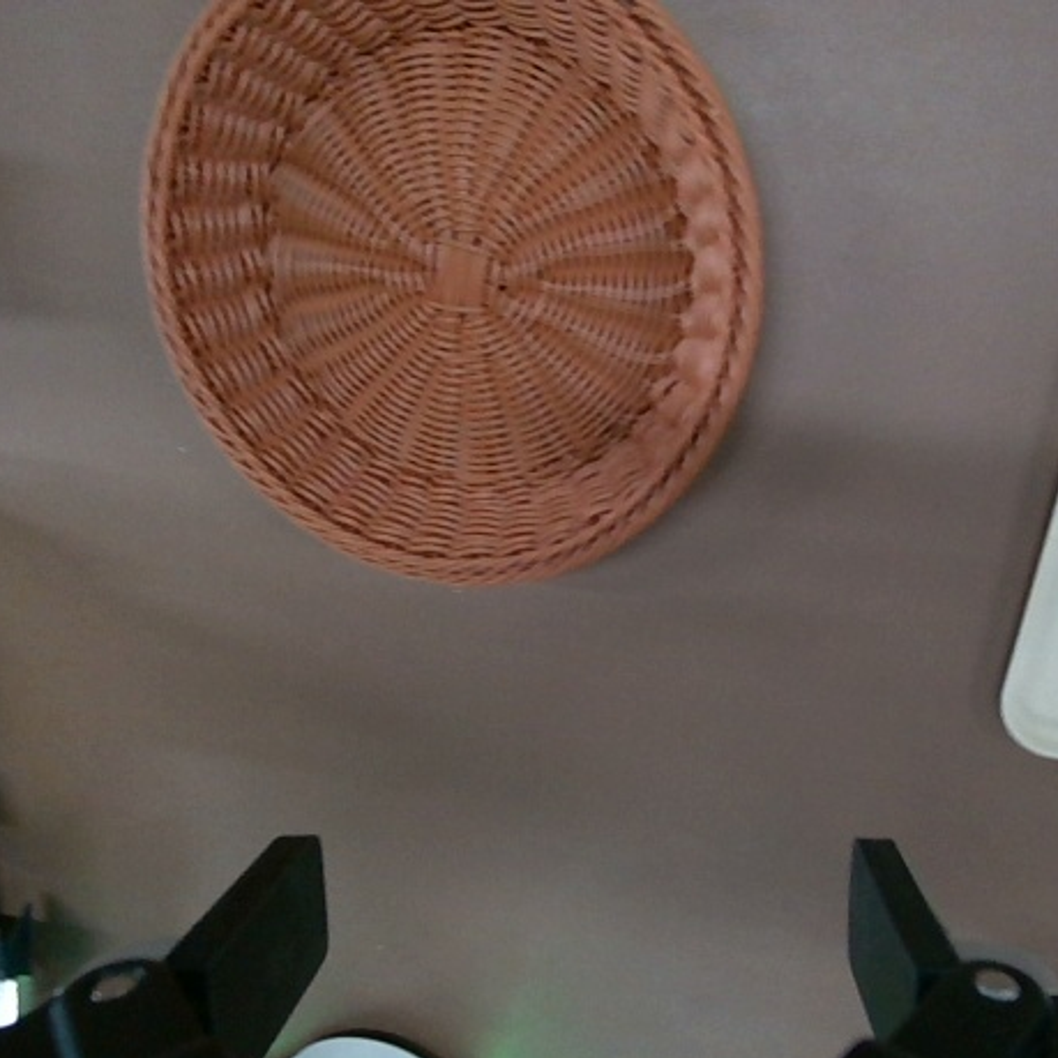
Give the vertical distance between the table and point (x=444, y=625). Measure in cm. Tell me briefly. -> It's 0 cm up.
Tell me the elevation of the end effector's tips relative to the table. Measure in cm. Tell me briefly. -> I'd estimate 32 cm.
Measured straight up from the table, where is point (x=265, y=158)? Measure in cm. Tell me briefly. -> It's 2 cm up.
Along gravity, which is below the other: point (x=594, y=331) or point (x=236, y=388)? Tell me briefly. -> Point (x=594, y=331) is lower.
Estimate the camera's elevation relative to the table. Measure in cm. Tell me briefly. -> It's 46 cm up.
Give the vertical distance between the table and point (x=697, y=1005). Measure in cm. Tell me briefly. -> It's 0 cm up.
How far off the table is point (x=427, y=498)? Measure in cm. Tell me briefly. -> It's 2 cm up.
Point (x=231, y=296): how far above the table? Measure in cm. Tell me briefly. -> It's 3 cm up.
